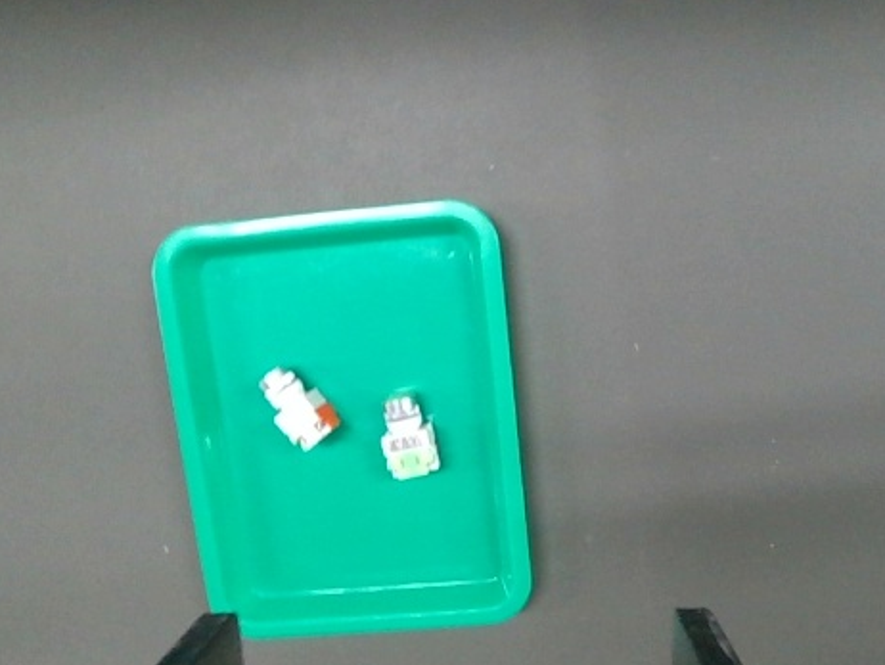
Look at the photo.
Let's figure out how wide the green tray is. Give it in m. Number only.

0.263

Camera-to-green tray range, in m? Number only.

0.582

